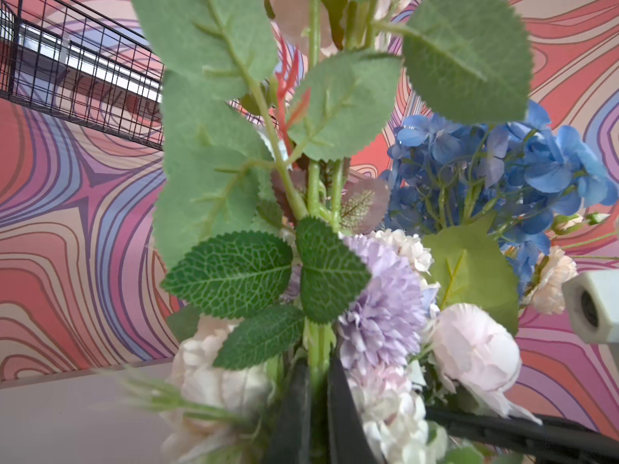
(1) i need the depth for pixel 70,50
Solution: 13.5 inches.
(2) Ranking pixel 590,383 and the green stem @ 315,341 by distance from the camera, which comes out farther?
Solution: Pixel 590,383.
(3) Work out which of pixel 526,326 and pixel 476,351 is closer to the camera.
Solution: Pixel 476,351.
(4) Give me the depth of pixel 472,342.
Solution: 5.2 inches.
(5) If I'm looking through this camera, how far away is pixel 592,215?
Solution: 15.5 inches.
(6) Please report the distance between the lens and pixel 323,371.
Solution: 3.4 inches.
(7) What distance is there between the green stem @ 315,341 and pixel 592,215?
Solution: 21.3 inches.
